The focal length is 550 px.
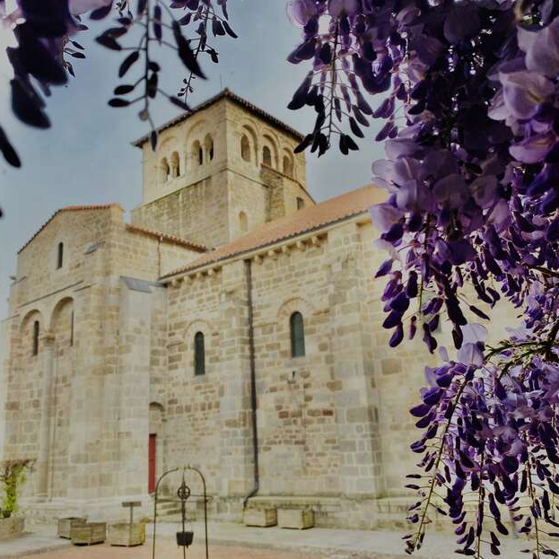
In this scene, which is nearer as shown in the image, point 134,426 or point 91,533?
point 91,533

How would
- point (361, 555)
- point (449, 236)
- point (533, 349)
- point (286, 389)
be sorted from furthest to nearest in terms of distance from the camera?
1. point (286, 389)
2. point (361, 555)
3. point (533, 349)
4. point (449, 236)

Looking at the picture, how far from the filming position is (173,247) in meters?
18.0

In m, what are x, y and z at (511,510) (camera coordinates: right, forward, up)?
(0.87, 2.08, -0.86)

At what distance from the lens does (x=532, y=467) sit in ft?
6.95

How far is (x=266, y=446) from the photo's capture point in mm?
13653

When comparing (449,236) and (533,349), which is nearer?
(449,236)

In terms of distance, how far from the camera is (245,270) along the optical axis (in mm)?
15013

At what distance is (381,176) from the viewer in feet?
4.66

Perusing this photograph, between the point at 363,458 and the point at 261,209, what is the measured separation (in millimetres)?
14910

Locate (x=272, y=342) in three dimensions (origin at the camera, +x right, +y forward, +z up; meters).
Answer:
(-0.19, 14.25, -1.62)

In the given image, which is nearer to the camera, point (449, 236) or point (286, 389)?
point (449, 236)

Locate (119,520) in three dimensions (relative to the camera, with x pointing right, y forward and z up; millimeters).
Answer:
(-3915, 13556, -5915)

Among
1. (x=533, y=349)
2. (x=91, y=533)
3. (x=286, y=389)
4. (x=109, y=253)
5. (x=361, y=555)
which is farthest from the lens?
(x=109, y=253)

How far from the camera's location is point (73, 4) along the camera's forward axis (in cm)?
99

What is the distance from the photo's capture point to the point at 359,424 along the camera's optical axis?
38.2 ft

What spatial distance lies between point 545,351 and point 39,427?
17442 mm

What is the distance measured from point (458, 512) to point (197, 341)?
14489 millimetres

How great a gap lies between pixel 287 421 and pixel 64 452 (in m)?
6.97

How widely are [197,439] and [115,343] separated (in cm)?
351

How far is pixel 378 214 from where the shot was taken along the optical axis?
1.29m

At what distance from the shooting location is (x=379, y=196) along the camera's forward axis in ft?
47.5

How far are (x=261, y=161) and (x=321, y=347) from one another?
47.9ft
